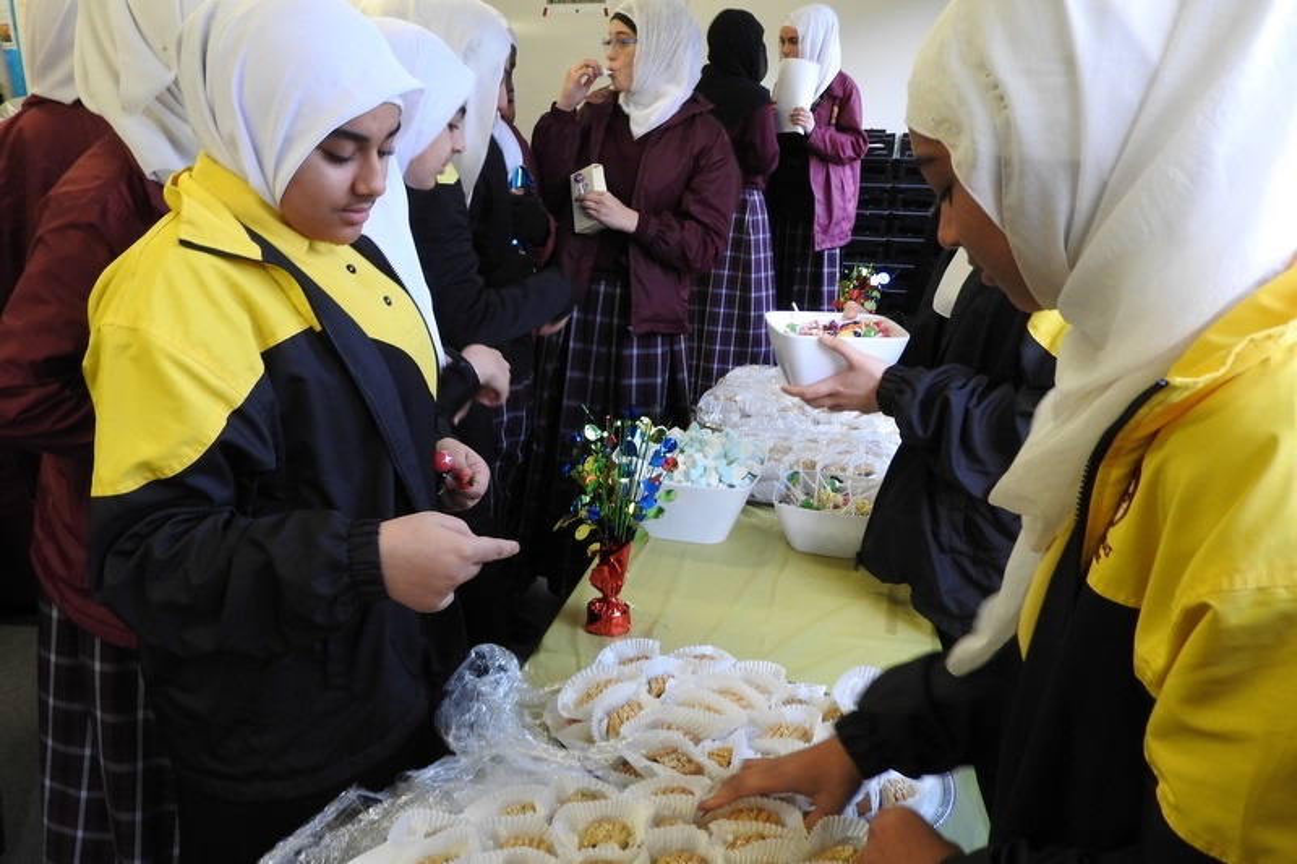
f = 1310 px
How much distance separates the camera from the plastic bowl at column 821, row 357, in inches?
77.3
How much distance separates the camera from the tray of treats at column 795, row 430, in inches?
98.3
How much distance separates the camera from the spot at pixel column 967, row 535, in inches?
70.7
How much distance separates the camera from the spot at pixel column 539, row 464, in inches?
123.1
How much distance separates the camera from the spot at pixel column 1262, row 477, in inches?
37.7
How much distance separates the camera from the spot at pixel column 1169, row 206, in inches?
41.7
